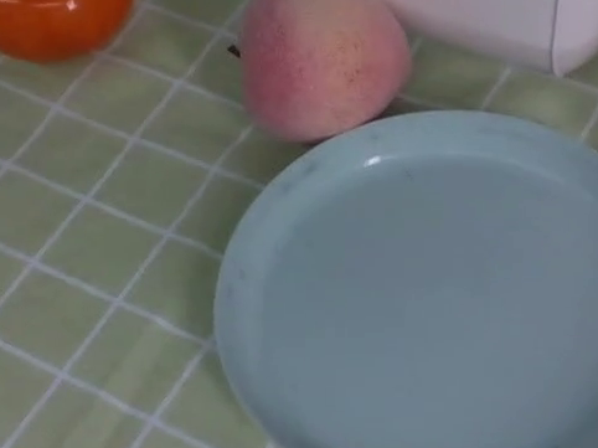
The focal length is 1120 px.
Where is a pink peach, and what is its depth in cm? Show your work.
Location: (326, 55)
Edge pixels: (243, 65), (408, 46)
Span in pixels = √((408 - 243)² + (65 - 46)²) = 166 px
Physical span ≈ 7.4 cm
Depth = focal length × physical span / span in pixels = 1120 × 7.4 / 166 = 49.9 cm
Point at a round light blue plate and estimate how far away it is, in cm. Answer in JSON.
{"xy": [453, 297], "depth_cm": 46.8}
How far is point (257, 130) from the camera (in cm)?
53.7
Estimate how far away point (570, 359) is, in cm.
44.4
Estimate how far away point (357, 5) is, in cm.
48.7
